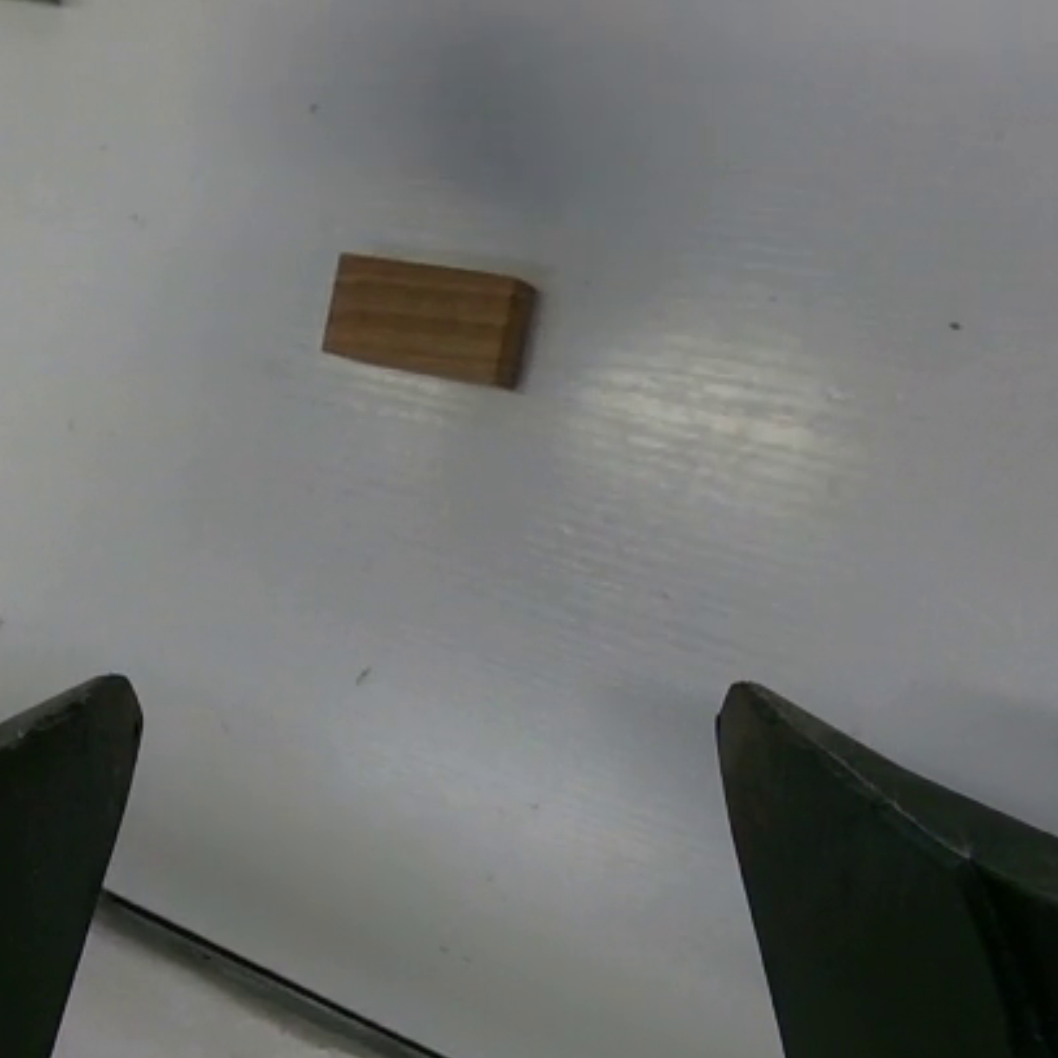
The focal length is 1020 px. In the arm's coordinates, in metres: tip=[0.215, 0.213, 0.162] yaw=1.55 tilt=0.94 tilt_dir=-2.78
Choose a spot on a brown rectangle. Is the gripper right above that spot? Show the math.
Brown rectangle: at (401, 315)
Spot straight below the gripper: (689, 635)
Offset right in the image ≈ -0.081 m
Offset up in the image ≈ 0.091 m
Image right, in the arm's axes = (cos(yaw), sin(yaw)) = (cos(1.55), sin(1.55)) = (0.021, 1.000)
Image up, in the arm's axes = (-sin(yaw), cos(yaw)) = (-1.000, 0.021)
Move = offset right × image right + offset up × image up = -0.081 × (0.021, 1.000) + 0.091 × (-1.000, 0.021) = (-0.093, -0.079) m
New position = tip + move = (0.215, 0.213) + (-0.093, -0.079) = (0.122, 0.134) m
Distance to move = √((-0.093)² + (-0.079)²) = 0.122 m
Lined up (within 0.02 m)? 0.122 ≥ 0.02, so no
